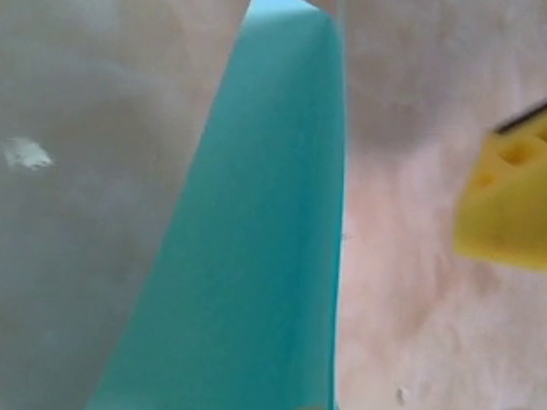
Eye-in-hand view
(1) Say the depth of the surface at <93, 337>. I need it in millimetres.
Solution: Approx. 160 millimetres.
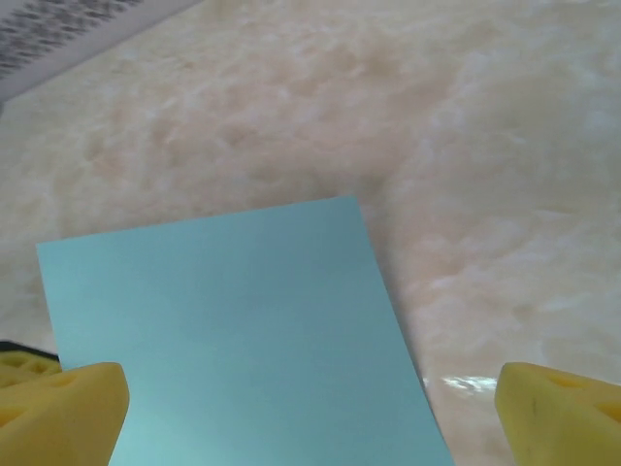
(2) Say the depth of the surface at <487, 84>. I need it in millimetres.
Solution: Approx. 297 millimetres.
